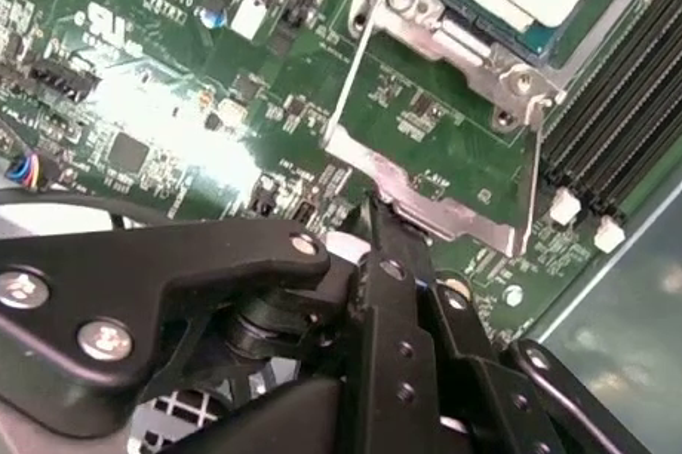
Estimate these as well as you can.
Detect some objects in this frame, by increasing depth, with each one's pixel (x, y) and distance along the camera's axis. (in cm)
1. black chip: [246, 88], 18.4 cm
2. white plastic connector: [565, 206], 19.0 cm
3. black chip: [126, 155], 19.3 cm
4. white plastic connector: [610, 236], 19.6 cm

